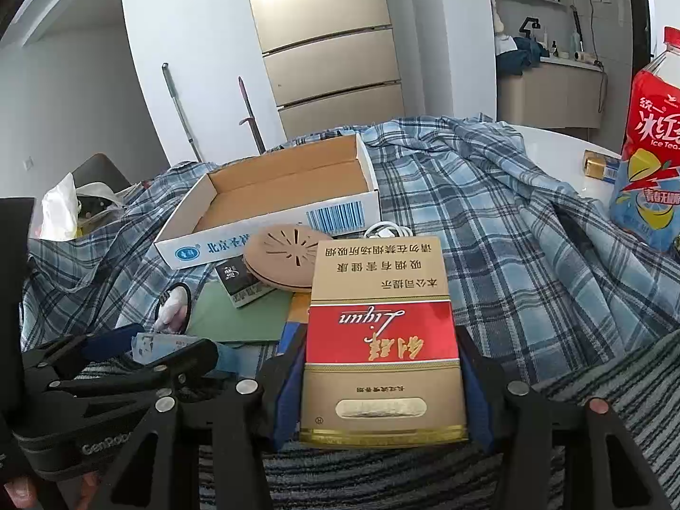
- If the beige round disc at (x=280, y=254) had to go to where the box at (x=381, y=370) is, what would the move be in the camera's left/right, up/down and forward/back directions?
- Right: 7.3 cm, down: 4.0 cm, back: 11.5 cm.
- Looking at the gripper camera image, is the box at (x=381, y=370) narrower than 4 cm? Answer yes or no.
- No.
